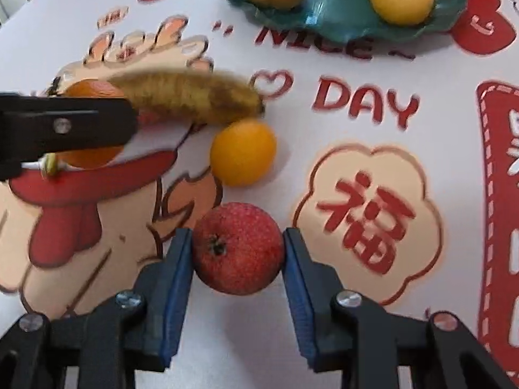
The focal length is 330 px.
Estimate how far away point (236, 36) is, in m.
0.261
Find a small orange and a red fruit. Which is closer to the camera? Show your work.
Small orange: pixel (243, 150), depth ≈ 16.2 cm
Red fruit: pixel (237, 245), depth ≈ 10.7 cm
Depths: 10.7 < 16.2
Closer: red fruit
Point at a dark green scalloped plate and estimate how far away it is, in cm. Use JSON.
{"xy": [336, 9], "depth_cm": 25.4}
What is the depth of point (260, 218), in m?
0.115
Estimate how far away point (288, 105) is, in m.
0.208
